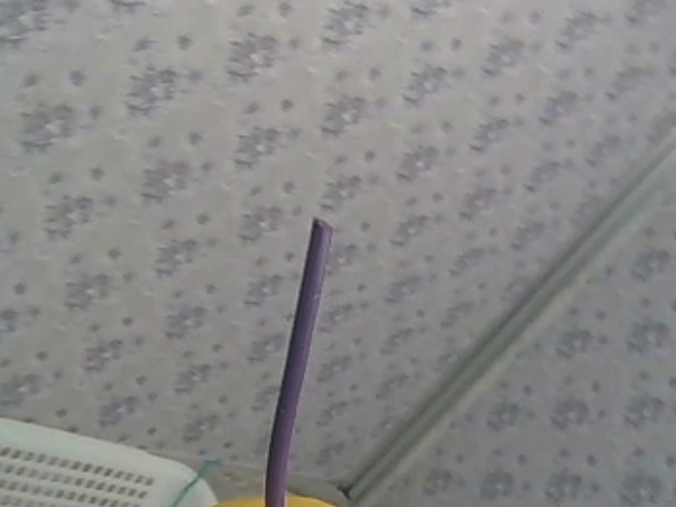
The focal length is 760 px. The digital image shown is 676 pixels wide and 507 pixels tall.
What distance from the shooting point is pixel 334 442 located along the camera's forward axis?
1.021 meters

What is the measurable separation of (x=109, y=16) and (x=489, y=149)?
0.433 metres

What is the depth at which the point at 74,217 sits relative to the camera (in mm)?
626

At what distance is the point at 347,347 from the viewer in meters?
0.910

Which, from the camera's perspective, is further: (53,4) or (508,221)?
(508,221)

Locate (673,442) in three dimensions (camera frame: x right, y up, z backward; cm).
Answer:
(36.3, -20.6, -86.5)

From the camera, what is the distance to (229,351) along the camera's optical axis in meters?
0.817

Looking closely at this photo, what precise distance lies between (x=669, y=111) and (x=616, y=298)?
228mm

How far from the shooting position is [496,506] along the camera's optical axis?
97.1 cm

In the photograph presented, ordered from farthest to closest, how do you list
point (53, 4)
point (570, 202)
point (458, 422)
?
point (458, 422), point (570, 202), point (53, 4)

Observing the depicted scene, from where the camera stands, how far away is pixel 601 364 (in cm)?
94.1

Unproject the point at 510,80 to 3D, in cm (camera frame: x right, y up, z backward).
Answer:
(16.9, 17.2, -77.6)

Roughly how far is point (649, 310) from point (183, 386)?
21.56 inches

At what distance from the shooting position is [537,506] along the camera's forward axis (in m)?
0.936

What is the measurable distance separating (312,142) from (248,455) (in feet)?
1.455

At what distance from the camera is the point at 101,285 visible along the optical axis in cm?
68.2

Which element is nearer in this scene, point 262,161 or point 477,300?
point 262,161

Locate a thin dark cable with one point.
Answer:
(295, 372)
